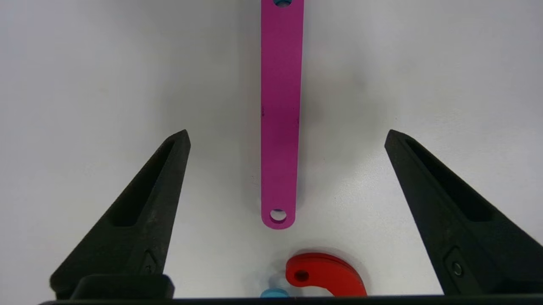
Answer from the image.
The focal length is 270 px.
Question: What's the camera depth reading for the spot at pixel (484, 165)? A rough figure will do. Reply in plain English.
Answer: About 0.15 metres.

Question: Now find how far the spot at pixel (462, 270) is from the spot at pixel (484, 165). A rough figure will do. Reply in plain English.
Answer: Estimated: 0.10 metres.

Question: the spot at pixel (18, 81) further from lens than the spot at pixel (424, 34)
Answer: yes

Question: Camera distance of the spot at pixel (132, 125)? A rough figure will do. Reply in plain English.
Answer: 0.16 metres, roughly.

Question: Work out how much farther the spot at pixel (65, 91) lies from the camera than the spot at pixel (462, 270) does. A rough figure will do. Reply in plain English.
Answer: The gap is 0.08 metres.

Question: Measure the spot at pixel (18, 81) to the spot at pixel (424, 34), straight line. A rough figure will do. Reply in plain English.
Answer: Somewhere around 0.23 metres.

